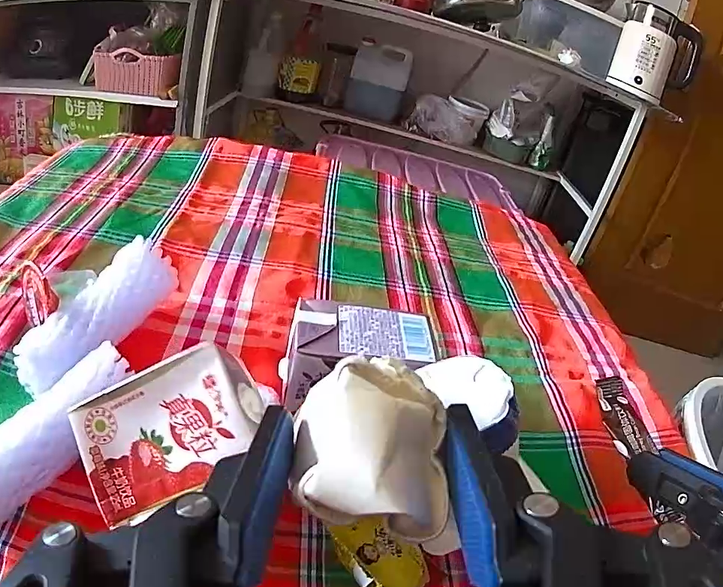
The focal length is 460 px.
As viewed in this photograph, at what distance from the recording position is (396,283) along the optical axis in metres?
0.359

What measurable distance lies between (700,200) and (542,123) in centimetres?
55.3

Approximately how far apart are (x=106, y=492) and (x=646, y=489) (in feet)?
0.754

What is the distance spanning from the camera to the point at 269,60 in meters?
1.129

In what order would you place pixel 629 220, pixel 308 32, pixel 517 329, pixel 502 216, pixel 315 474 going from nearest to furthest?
pixel 315 474 → pixel 517 329 → pixel 502 216 → pixel 308 32 → pixel 629 220

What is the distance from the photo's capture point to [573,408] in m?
0.285

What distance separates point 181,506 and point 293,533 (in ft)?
0.412

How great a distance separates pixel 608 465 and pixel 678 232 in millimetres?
1273

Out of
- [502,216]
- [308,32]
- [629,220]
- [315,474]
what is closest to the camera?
[315,474]

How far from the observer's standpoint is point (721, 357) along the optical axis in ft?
4.827

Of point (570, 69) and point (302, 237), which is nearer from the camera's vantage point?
point (302, 237)

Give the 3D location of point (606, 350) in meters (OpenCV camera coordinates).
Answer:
(0.209, 0.048, 0.355)

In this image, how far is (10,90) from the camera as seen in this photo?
0.890m

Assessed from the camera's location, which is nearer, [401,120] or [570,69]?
[570,69]

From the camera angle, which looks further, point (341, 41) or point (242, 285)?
point (341, 41)

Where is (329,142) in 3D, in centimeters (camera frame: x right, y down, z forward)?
(-8.4, -40.1, 118.4)

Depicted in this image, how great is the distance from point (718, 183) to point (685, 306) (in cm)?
45.8

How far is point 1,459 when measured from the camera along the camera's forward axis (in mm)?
132

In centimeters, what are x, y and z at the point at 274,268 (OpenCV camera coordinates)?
(-6.4, -1.8, 33.4)

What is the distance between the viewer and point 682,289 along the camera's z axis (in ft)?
4.203

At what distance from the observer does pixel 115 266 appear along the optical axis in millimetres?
234

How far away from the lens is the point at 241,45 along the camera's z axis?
110.6 centimetres

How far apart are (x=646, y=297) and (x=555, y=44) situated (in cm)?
85.0
